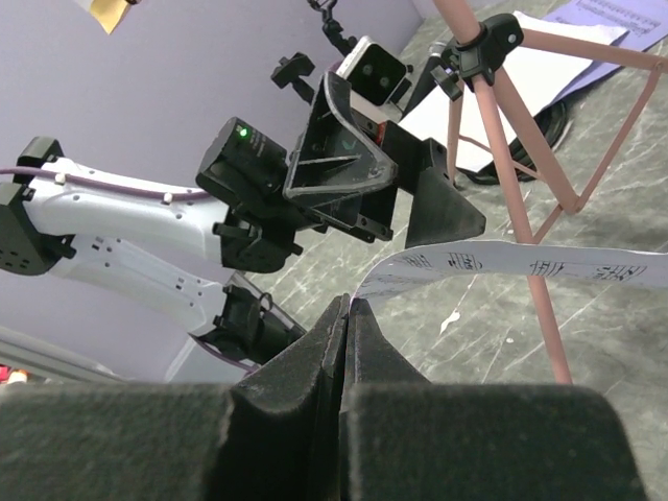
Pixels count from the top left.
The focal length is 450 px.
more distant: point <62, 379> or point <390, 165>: point <62, 379>
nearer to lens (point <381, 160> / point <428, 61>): point <381, 160>
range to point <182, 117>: 830mm
